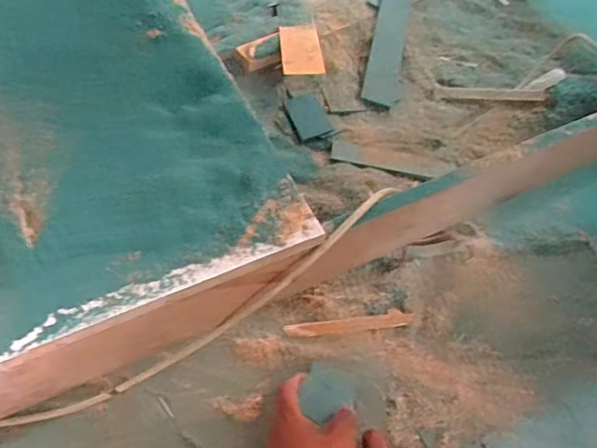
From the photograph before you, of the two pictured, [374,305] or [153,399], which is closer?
[153,399]

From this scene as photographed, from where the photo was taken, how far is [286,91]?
0.83 m

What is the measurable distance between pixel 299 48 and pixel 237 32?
3.83 inches

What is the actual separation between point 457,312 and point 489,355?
59mm

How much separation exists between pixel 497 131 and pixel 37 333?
0.70m

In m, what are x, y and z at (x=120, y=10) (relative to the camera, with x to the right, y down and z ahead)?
(-0.192, -0.230, 0.580)

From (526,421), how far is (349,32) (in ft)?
1.99

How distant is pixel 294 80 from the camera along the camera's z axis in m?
0.83

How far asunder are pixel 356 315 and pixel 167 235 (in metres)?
0.28

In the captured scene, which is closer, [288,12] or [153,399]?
[153,399]

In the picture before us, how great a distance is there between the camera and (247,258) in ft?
1.55

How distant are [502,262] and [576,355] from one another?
0.13m

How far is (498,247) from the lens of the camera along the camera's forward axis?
0.75 metres

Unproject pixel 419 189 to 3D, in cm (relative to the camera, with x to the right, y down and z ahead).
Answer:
(11.5, -3.4, 54.1)

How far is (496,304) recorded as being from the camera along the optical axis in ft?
2.32

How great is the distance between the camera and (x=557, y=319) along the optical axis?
701 millimetres

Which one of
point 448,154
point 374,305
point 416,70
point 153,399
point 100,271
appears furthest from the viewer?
point 416,70

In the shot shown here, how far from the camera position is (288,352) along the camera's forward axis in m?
0.64

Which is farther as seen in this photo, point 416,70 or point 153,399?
point 416,70

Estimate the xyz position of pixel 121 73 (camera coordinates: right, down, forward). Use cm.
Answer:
(-17.9, -15.3, 54.7)

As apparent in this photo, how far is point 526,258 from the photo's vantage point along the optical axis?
74.7 centimetres

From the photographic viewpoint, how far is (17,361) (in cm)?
41.8

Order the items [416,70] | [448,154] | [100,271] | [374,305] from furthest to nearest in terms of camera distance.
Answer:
[416,70], [448,154], [374,305], [100,271]
